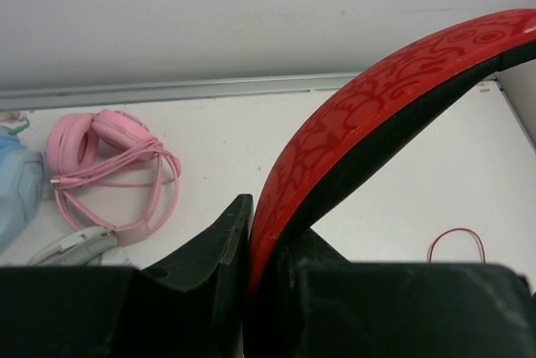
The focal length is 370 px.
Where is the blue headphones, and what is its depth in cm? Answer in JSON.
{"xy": [10, 169], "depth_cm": 49.4}
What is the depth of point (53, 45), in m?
0.625
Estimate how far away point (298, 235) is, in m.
0.096
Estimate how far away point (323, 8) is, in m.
0.683
